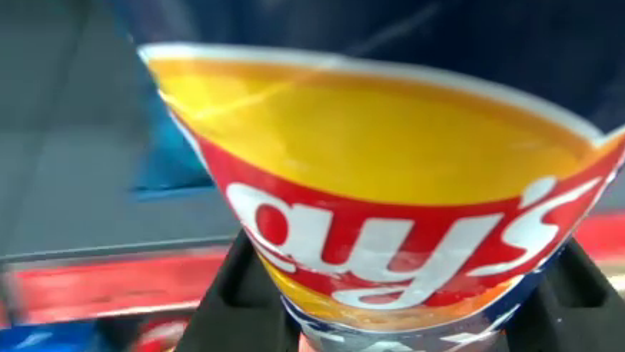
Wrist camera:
How far is point [2, 142] from where the picture was taken? (in centimetres)
Answer: From the viewpoint of this photo, point [2, 142] is 36.8cm away.
If I drew a straight line from point [375, 319] to point [219, 349], how long would it be? (in centimetres)
Answer: The estimated distance from point [219, 349] to point [375, 319] is 2.6cm.
Is it the case that point [219, 349] is closer to the camera than point [80, 175]? Answer yes or no.
Answer: yes
How far does point [32, 302] lie from the point of view of this shot? (in centimetres)
Answer: The camera's distance to point [32, 302] comes out to 31.2cm.
Tell me how far into the scene point [592, 238] sits, measured from the camera. (in centimetres)
Answer: Point [592, 238] lies at roughly 33.6cm from the camera.
